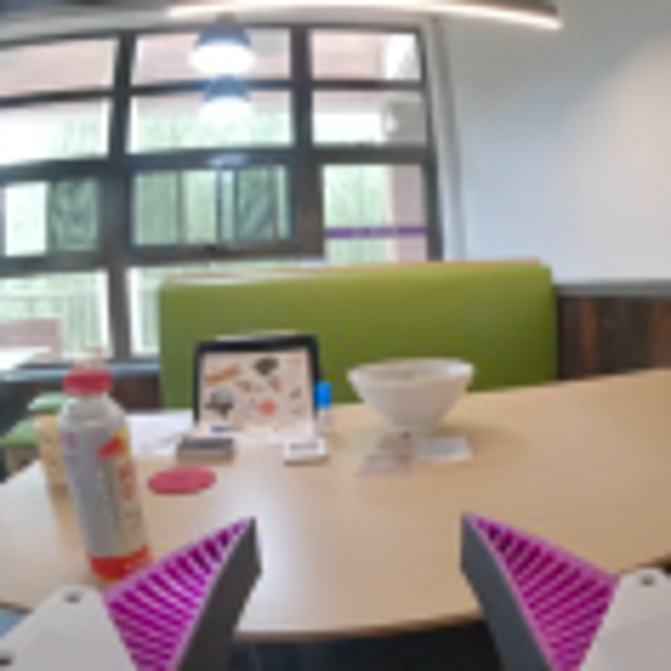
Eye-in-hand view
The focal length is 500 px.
Which sits in front relative to the camera, the red cap at column 88, row 383 or the white bowl-like vessel at column 412, row 406?
Answer:
The red cap.
Estimate depth: the long lamp at column 400, row 2. Measure in m.
Answer:
1.16m.
Relative to the pale wooden table at column 463, row 491, how far back does the surface at column 332, row 54 sit (m)?
Answer:
2.71m.
Please tell me the depth of the green bench seat at column 361, row 309 as seen from the camera. Measure in m.
Answer:
1.52m.
Estimate the camera's range to the surface at column 275, row 218. Measure in m.
Answer:
3.27m.
By what amount is the surface at column 122, row 258 deeper than the surface at column 179, row 321 (m)?
Answer:
1.60m.
